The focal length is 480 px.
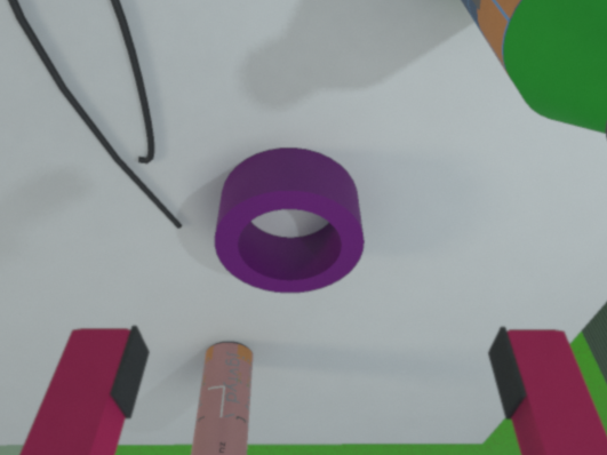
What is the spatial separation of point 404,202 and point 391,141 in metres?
0.06

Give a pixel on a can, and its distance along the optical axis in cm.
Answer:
(223, 415), 46.4 cm

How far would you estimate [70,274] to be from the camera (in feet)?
1.46

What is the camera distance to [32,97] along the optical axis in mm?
321

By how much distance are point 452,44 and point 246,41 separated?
12.6 cm

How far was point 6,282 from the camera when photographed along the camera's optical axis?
1.484ft

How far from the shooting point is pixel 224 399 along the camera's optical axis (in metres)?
0.48

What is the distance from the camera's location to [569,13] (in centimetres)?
15.6

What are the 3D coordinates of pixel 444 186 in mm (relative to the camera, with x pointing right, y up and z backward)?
(111, 32, -377)

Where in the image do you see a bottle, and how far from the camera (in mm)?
(594, 53), 149 mm

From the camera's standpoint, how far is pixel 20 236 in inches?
16.14

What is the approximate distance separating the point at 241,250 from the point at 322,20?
17.0 cm

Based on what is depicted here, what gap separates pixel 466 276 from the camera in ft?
1.49

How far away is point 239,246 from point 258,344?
210mm

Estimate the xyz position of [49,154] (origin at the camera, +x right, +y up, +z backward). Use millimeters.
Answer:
(-180, 51, -353)

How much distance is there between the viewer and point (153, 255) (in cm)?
42.9
